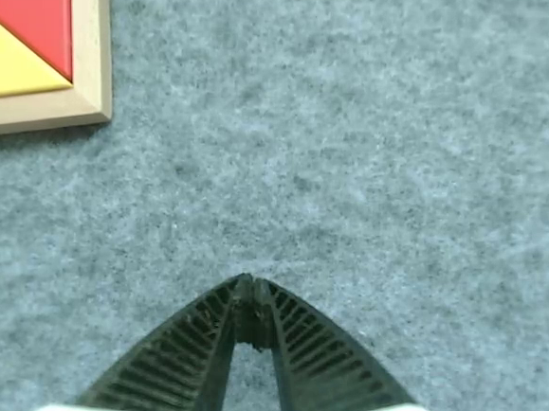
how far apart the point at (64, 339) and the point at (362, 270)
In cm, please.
9.7 cm.

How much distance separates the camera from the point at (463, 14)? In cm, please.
14.6 cm.

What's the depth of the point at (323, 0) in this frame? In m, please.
0.150 m.

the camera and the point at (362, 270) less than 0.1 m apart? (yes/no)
No.

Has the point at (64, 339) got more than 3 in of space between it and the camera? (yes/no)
Yes.

